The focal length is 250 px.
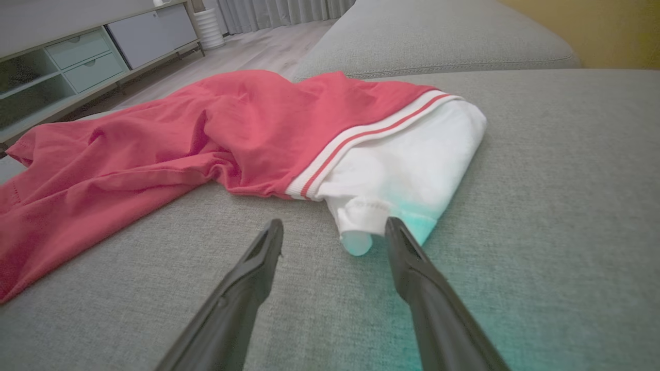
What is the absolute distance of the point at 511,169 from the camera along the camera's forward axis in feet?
0.506

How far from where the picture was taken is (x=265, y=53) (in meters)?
2.224

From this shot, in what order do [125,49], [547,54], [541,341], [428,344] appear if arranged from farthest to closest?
[125,49], [547,54], [541,341], [428,344]

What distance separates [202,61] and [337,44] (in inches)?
96.31

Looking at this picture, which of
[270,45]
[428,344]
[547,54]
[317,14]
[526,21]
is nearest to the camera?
[428,344]

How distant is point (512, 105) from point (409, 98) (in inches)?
3.89

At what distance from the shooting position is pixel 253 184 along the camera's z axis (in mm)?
166

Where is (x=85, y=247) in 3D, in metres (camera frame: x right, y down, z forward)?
(-0.164, 0.027, 0.165)

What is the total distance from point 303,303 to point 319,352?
2.2 centimetres

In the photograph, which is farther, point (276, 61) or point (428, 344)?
point (276, 61)

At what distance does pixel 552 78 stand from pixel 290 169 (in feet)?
0.945

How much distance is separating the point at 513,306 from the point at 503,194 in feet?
0.216

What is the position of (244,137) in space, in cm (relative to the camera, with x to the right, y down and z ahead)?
(-5.9, -4.7, 17.5)

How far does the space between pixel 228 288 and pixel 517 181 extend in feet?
0.531

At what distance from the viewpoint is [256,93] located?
0.223 meters

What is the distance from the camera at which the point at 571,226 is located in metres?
0.122

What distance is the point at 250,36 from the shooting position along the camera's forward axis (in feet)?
9.988

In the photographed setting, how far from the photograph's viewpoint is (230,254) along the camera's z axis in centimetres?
14.2

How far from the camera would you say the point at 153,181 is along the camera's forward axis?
178mm

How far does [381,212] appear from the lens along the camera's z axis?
11.0 centimetres

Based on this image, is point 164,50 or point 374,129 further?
point 164,50

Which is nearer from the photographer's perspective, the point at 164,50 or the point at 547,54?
the point at 547,54

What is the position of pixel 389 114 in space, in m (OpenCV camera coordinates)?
(0.042, -0.066, 0.182)
